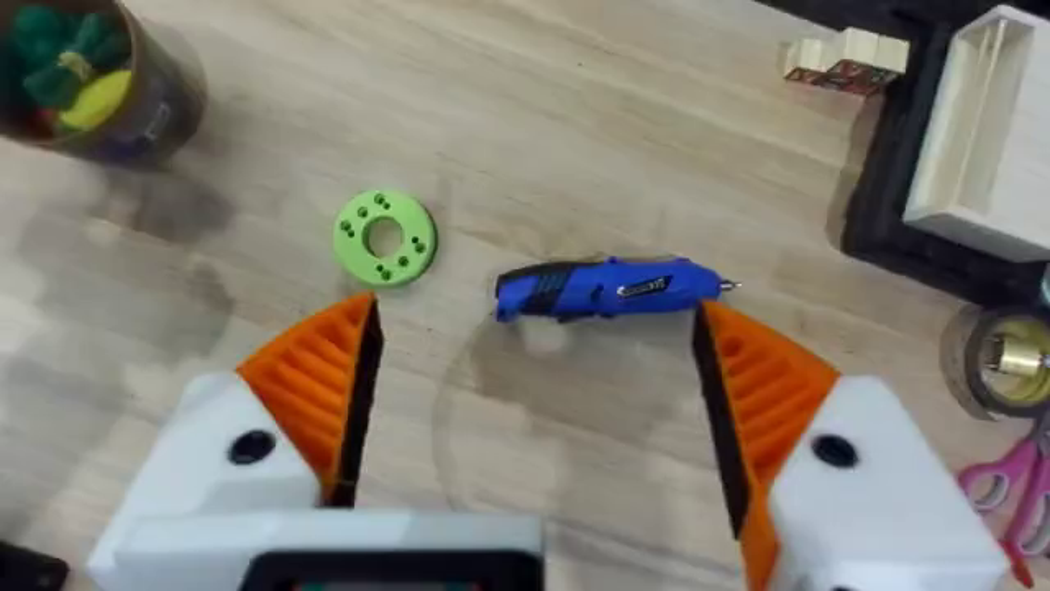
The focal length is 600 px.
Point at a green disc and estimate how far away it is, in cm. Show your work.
Location: (396, 270)
Edge pixels: (333, 238), (435, 238)
Size in pixels = 435 - 333 = 102 px
Actual size ~ 9.0 cm
Depth = focal length * actual size / size in pixels = 600 * 9.0 / 102 = 52.9 cm
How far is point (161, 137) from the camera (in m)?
0.52
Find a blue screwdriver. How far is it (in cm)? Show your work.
Location: (566, 289)
Edge pixels: (615, 258), (618, 313)
Size in pixels = sqrt((618 - 615)**2 + (313 - 258)**2) = 55 px
Actual size ~ 5.0 cm
Depth = focal length * actual size / size in pixels = 600 * 5.0 / 55 = 54.5 cm
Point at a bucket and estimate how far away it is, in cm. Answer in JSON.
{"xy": [155, 120], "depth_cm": 50.2}
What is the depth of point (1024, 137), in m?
0.48
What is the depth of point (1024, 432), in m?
0.58
